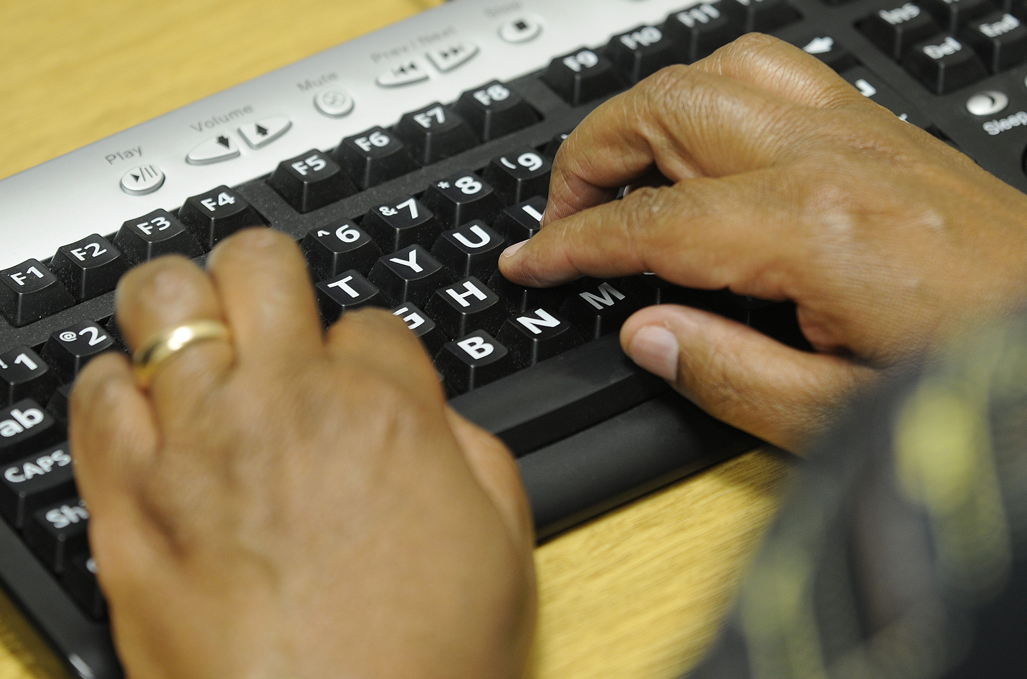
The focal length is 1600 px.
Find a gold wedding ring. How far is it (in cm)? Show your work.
Position in the image: (173, 346)
Edge pixels: (135, 367), (219, 320)
Size in the image = √((219 - 135)² + (367 - 320)²) = 96 px
Actual size ≈ 2.1 cm
Distance from the camera = focal length × actual size / size in the image = 1600 × 2.1 / 96 = 35.0 cm
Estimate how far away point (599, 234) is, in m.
0.423
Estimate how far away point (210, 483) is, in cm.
34.4
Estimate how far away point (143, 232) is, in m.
0.440
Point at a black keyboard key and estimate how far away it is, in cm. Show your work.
Position in the image: (561, 394)
Edge pixels: (466, 417), (655, 376)
Size in the image = √((655 - 466)² + (417 - 376)²) = 193 px
Actual size ≈ 5.0 cm
Distance from the camera = focal length × actual size / size in the image = 1600 × 5.0 / 193 = 41.5 cm
